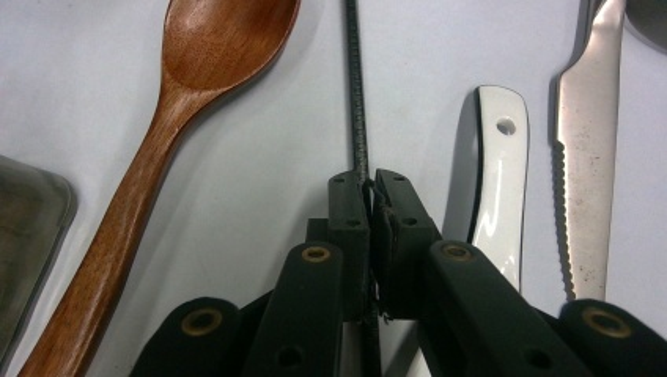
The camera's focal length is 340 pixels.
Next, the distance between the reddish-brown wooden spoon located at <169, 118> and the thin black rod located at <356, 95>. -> 6.1 cm.
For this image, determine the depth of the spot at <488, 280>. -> 6.3 cm.
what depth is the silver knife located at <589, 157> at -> 11.4 cm.
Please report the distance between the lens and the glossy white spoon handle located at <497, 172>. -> 10.2 cm.
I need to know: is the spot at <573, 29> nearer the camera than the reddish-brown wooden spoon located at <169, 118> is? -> No.
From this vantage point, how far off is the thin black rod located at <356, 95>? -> 11.7 cm.
